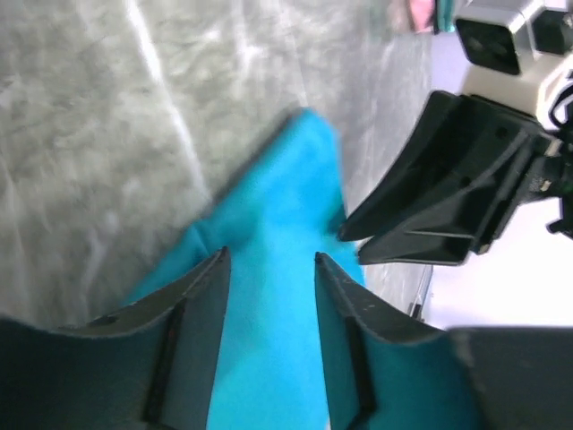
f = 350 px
Estimate the distance between the camera and the spot at pixel x=474, y=55.
=> 0.226 metres
Estimate the distance between the camera and the spot at pixel x=18, y=283.
=> 0.100 metres
Estimate the distance between the camera and the spot at pixel x=334, y=291.
=> 0.099 metres
Estimate the distance between the camera and the spot at pixel x=145, y=405.
=> 0.068 metres
Estimate the distance between the camera and the spot at pixel x=197, y=309.
=> 0.098 metres
Estimate the distance between the camera and the spot at pixel x=76, y=224.
=> 0.113 metres
Please tell me the depth of the spot at pixel x=226, y=112 as seen from the camera.
=> 0.169 metres
